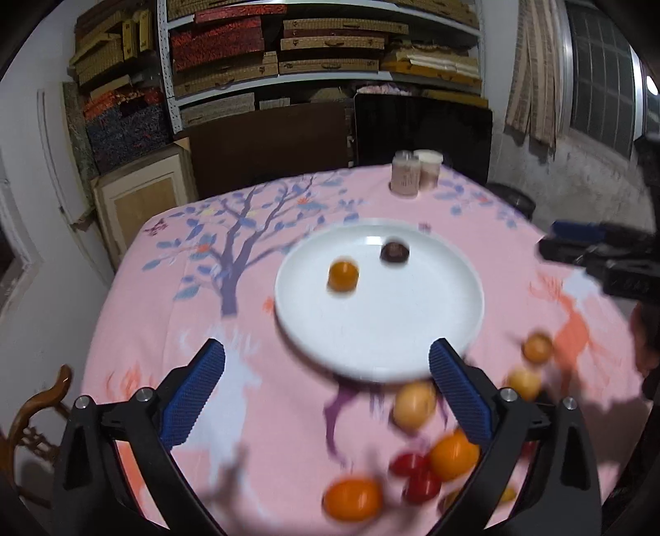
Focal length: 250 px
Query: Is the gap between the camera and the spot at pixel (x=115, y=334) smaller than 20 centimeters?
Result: nope
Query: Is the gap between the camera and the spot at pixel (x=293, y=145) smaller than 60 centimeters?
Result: nope
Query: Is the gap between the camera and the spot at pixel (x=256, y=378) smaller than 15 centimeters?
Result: nope
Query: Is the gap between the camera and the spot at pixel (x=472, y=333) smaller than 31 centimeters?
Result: yep
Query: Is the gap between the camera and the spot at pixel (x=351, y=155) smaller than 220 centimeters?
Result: yep
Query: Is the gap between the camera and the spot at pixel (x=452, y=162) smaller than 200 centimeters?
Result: yep
